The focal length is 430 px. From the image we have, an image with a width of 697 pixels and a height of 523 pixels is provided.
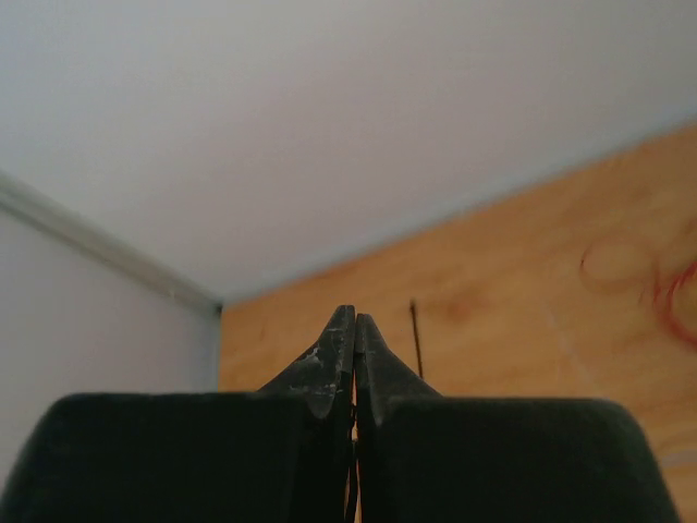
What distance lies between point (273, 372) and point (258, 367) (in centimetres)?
3.5

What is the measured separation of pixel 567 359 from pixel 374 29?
0.435m

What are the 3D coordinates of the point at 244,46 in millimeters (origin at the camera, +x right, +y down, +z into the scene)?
(-116, -229, 441)

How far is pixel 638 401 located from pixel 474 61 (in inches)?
16.63

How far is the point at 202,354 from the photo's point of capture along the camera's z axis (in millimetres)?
785

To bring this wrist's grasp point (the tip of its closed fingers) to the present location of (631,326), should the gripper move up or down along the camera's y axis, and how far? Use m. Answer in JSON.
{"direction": "down", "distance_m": 0.053}

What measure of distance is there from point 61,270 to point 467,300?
0.574 m

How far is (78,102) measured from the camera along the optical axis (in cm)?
46.9

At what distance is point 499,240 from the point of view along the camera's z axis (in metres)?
0.621

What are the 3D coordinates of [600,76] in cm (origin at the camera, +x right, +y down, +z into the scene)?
(31.1, -23.9, 53.3)

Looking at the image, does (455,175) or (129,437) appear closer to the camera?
(129,437)

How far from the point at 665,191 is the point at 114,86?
0.678m

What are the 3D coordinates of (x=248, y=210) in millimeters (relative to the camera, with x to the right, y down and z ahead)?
(-163, -84, 652)

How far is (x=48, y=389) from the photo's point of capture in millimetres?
520

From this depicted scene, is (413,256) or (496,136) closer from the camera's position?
(496,136)

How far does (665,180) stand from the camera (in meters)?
0.551

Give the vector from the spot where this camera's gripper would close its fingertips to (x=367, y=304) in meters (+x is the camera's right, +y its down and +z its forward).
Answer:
(0.020, 0.043, 0.525)

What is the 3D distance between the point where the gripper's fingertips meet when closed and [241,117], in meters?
0.436

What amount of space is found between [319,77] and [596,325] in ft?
1.440

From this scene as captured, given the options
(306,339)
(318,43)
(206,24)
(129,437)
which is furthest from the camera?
(306,339)

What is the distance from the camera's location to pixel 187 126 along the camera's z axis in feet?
1.686

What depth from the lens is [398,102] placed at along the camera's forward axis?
1.727 feet

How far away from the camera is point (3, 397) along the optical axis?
0.474m

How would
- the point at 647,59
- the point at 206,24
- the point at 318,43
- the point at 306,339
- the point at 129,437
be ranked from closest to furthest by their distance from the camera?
the point at 129,437, the point at 206,24, the point at 318,43, the point at 647,59, the point at 306,339

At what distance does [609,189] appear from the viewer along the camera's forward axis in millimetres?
581

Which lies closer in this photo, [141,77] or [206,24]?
[206,24]

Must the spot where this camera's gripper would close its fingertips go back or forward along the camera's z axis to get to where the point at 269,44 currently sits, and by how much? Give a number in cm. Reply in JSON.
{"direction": "forward", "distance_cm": 29.4}
